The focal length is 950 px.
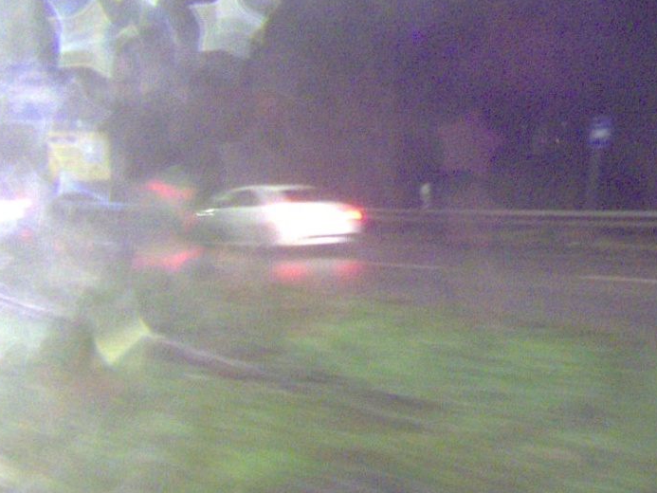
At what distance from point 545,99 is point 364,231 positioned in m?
38.6

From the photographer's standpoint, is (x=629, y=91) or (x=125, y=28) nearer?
(x=125, y=28)

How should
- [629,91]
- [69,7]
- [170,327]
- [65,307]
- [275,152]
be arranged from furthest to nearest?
[629,91] → [275,152] → [69,7] → [65,307] → [170,327]

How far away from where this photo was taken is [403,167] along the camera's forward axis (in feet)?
117

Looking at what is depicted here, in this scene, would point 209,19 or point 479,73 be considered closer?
point 209,19

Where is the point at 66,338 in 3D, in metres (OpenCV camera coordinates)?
(-2.16, 0.75, 8.76)

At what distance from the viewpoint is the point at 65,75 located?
33.6 feet

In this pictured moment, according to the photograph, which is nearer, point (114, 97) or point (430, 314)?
point (430, 314)

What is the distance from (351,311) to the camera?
9108 millimetres

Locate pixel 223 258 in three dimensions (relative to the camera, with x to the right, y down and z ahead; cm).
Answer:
(-208, 22, 2044)

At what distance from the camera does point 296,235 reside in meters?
18.9

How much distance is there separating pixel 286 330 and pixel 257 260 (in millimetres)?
11765

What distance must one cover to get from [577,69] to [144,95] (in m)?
55.0

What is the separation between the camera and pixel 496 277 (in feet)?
45.2

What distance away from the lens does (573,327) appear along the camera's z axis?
24.7 feet

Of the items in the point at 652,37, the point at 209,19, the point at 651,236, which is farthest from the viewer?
the point at 209,19

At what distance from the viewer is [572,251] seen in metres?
18.1

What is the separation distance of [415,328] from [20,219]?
31252 millimetres

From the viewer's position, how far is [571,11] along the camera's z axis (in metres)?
60.4

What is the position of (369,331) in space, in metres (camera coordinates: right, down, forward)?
(0.35, 0.67, 7.82)

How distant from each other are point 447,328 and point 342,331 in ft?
2.82

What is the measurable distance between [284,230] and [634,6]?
107ft

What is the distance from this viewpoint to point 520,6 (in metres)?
65.3
